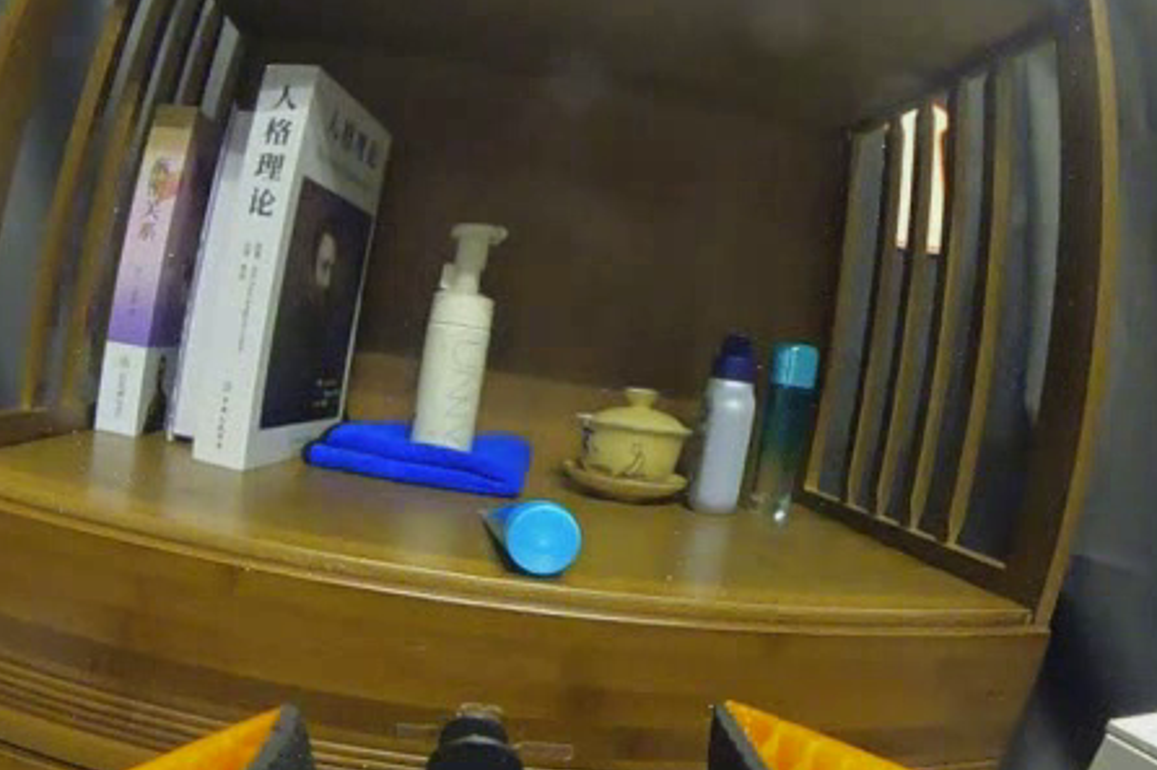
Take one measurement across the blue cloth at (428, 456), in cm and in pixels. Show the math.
Real size ≈ 13.6 cm
Edges: (316, 444), (527, 468)
Apparent size = √((527 - 316)² + (468 - 444)²) = 212 px
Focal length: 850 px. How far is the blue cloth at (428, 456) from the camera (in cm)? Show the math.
Distance = focal length × real size / apparent size = 850 × 13.6 / 212 = 54.5 cm
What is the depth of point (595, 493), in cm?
57.9
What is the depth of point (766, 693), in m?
0.326
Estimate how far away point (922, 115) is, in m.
0.556
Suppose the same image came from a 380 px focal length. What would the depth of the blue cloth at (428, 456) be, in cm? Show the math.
Distance = focal length × real size / apparent size = 380 × 13.6 / 212 = 24.4 cm
